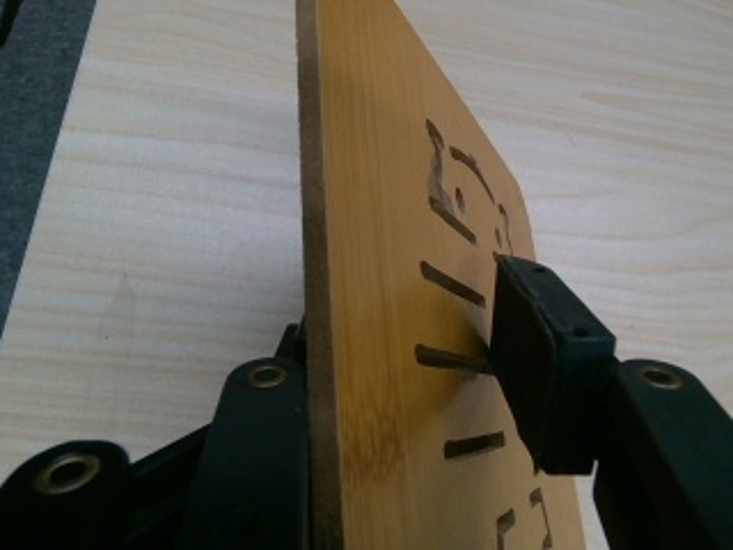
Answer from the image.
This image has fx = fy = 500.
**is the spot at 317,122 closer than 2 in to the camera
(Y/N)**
N

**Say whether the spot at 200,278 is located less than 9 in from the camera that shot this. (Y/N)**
Y

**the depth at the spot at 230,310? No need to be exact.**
around 6 in

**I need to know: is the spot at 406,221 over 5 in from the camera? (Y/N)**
N

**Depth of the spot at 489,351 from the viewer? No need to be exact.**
around 4 in

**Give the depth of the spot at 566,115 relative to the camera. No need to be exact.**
around 9 in

